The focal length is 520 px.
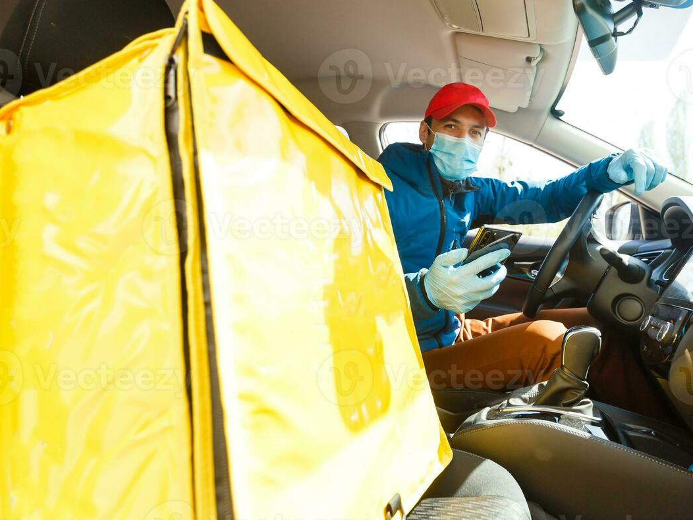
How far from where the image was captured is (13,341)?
19.8 inches

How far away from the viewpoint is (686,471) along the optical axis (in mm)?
881

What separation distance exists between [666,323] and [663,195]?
909mm

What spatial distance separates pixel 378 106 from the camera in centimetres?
241

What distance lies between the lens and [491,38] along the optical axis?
6.03 feet

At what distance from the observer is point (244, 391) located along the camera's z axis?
45 centimetres

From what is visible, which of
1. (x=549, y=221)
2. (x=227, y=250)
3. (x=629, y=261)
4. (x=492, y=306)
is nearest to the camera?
(x=227, y=250)

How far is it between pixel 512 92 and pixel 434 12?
52cm

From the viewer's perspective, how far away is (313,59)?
2.22m

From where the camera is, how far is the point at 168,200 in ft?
1.52

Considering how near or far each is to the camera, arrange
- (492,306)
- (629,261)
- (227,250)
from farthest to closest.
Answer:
1. (492,306)
2. (629,261)
3. (227,250)

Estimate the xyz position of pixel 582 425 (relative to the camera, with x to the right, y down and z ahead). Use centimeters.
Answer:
(46, 32, 98)

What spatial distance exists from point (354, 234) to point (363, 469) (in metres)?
0.30

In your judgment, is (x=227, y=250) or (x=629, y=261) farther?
(x=629, y=261)

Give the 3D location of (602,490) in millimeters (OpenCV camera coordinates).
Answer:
(466, 418, 915)

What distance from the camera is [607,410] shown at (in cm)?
112

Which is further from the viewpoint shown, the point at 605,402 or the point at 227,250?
the point at 605,402

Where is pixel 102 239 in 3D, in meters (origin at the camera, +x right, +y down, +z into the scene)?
(-0.22, -0.02, 0.48)

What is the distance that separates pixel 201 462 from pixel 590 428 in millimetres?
810

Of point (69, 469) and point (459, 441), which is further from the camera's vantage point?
point (459, 441)

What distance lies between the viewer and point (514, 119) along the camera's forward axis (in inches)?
86.2

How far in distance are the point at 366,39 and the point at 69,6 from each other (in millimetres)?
1354

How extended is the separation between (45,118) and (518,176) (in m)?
1.73
